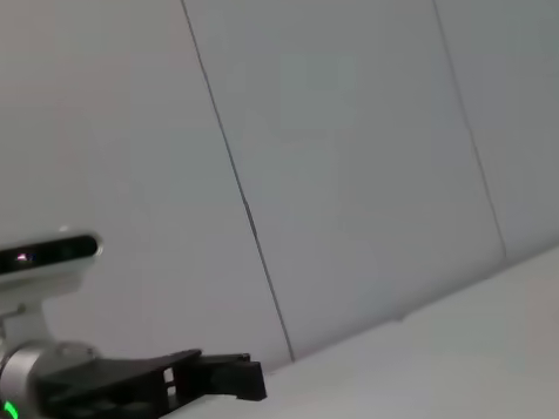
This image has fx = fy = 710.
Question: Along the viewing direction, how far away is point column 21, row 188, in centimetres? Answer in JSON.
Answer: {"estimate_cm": 85}

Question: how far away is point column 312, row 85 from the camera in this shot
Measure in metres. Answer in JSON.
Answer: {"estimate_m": 0.99}

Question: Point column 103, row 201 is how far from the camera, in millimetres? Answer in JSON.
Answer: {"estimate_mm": 888}

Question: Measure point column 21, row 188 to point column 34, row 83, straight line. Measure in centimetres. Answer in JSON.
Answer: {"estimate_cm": 13}

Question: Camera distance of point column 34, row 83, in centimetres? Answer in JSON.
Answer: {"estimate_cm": 86}

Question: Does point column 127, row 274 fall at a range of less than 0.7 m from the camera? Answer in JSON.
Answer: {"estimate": false}

